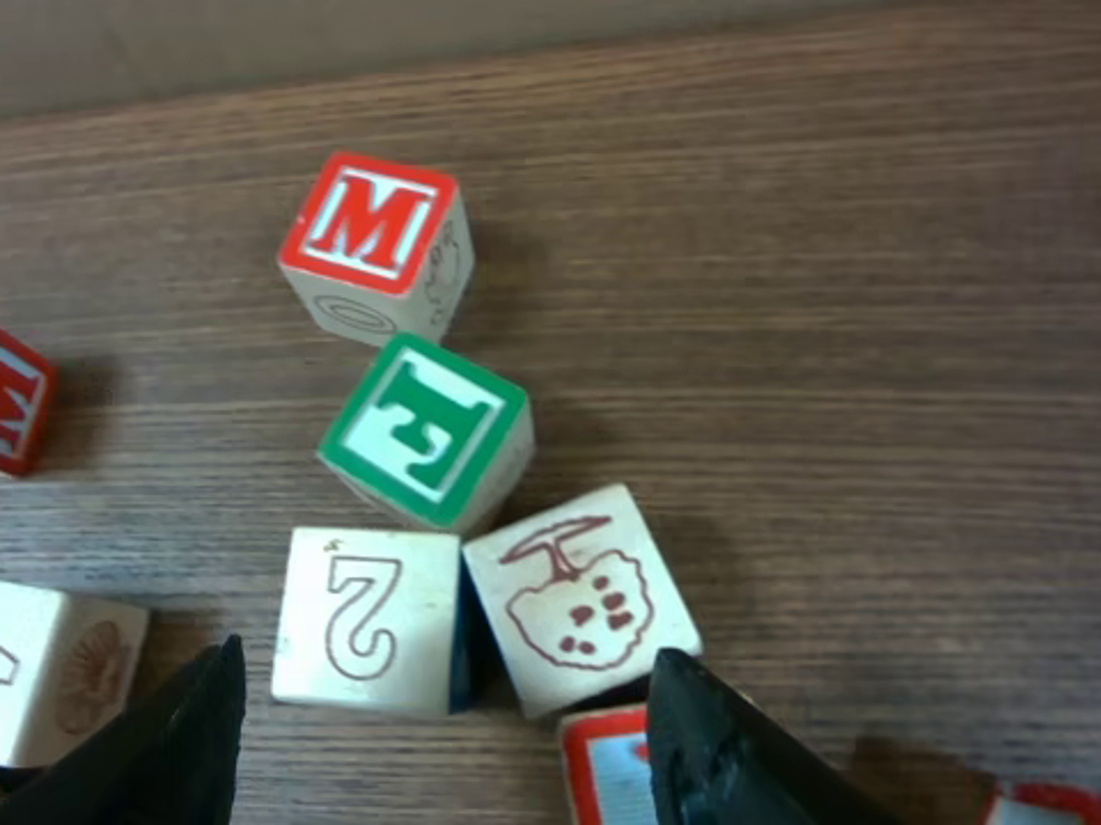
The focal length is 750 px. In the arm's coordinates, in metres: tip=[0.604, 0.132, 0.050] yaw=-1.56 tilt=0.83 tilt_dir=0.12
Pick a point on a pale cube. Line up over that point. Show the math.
Pale cube: at (26, 651)
Where the gripper would land: (468, 691)
Offset right in the image: about -0.080 m
Offset up in the image: about 0.007 m
Image right, in the arm's axes = (cos(yaw), sin(yaw)) = (cos(-1.56), sin(-1.56)) = (0.011, -1.000)
Image up, in the arm's axes = (-sin(yaw), cos(yaw)) = (1.000, 0.011)
Move = offset right * image right + offset up * image up = -0.080 * (0.011, -1.000) + 0.007 * (1.000, 0.011) = (0.006, 0.080) m
Target = tip + move = (0.604, 0.132) + (0.006, 0.080) = (0.610, 0.212) m
Length of the move = sqrt(0.006^2 + 0.080^2) = 0.080 m
Lined up already (within 0.02 m)? 0.080 >= 0.02, so no
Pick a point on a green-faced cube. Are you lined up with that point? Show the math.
Green-faced cube: at (430, 443)
Where the gripper would land: (468, 691)
Offset right in the image: about -0.007 m
Offset up in the image: about 0.043 m
Image right, in the arm's axes = (cos(yaw), sin(yaw)) = (cos(-1.56), sin(-1.56)) = (0.011, -1.000)
Image up, in the arm's axes = (-sin(yaw), cos(yaw)) = (1.000, 0.011)
Move = offset right * image right + offset up * image up = -0.007 * (0.011, -1.000) + 0.043 * (1.000, 0.011) = (0.043, 0.007) m
Target = tip + move = (0.604, 0.132) + (0.043, 0.007) = (0.647, 0.139) m
Length of the move = sqrt(0.043^2 + 0.007^2) = 0.044 m
Lined up (within 0.02 m)? 0.044 >= 0.02, so no
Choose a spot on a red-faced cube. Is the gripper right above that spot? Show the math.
Red-faced cube: at (377, 248)
Where the gripper would land: (468, 691)
Offset right in the image: about -0.018 m
Offset up in the image: about 0.085 m
Image right, in the arm's axes = (cos(yaw), sin(yaw)) = (cos(-1.56), sin(-1.56)) = (0.011, -1.000)
Image up, in the arm's axes = (-sin(yaw), cos(yaw)) = (1.000, 0.011)
Move = offset right * image right + offset up * image up = -0.018 * (0.011, -1.000) + 0.085 * (1.000, 0.011) = (0.085, 0.019) m
Target = tip + move = (0.604, 0.132) + (0.085, 0.019) = (0.689, 0.151) m
Length of the move = sqrt(0.085^2 + 0.019^2) = 0.087 m
Lined up (within 0.02 m)? 0.087 >= 0.02, so no
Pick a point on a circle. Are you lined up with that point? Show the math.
Circle: at (352, 312)
Where the gripper would land: (468, 691)
Offset right in the image: about -0.026 m
Offset up in the image: about 0.079 m
Image right, in the arm's axes = (cos(yaw), sin(yaw)) = (cos(-1.56), sin(-1.56)) = (0.011, -1.000)
Image up, in the arm's axes = (-sin(yaw), cos(yaw)) = (1.000, 0.011)
Move = offset right * image right + offset up * image up = -0.026 * (0.011, -1.000) + 0.079 * (1.000, 0.011) = (0.079, 0.027) m
Target = tip + move = (0.604, 0.132) + (0.079, 0.027) = (0.683, 0.159) m
Length of the move = sqrt(0.079^2 + 0.027^2) = 0.083 m
Lined up (within 0.02 m)? 0.083 >= 0.02, so no
